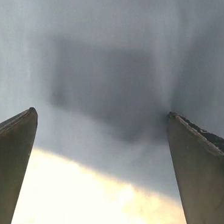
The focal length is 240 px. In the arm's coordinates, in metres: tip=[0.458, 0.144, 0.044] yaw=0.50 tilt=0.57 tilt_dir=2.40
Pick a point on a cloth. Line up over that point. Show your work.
Cloth: at (117, 31)
Going straight down, the gripper lands at: (111, 97)
Offset right in the image ≈ 0.005 m
Offset up in the image ≈ 0.049 m
Image right, in the arm's axes = (cos(yaw), sin(yaw)) = (cos(0.50), sin(0.50)) = (0.878, 0.479)
Image up, in the arm's axes = (-sin(yaw), cos(yaw)) = (-0.479, 0.878)
Move = offset right × image right + offset up × image up = 0.005 × (0.878, 0.479) + 0.049 × (-0.479, 0.878) = (-0.019, 0.045) m
New position = tip + move = (0.458, 0.144) + (-0.019, 0.045) = (0.439, 0.189) m
Length of the move = √((-0.019)² + 0.045²) = 0.049 m
Lined up to begin with (within 0.02 m)? 0.049 ≥ 0.02, so no
